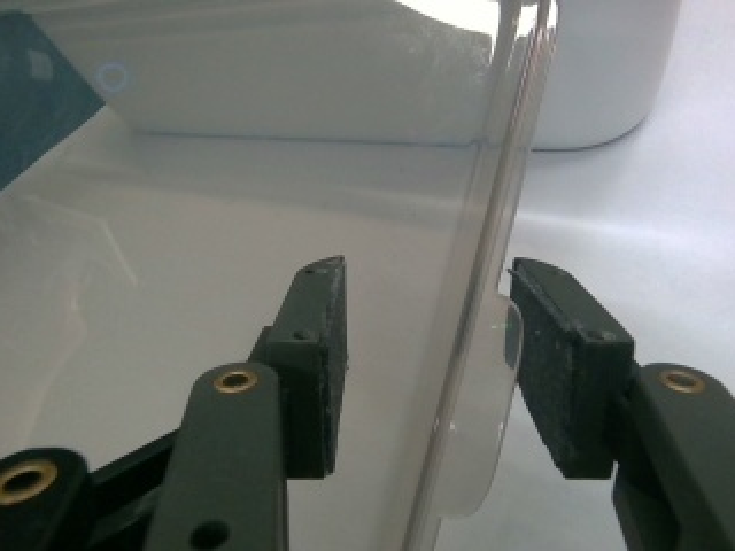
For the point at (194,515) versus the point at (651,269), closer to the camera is the point at (194,515).
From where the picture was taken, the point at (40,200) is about 30.3 cm away.
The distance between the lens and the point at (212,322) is 19.0 cm.
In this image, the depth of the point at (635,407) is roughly 6.7 cm.
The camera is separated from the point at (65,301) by 23.1 cm.
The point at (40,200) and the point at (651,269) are 32.4 cm apart.
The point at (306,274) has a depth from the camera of 9.7 cm.
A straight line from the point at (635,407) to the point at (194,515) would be 5.7 cm long.
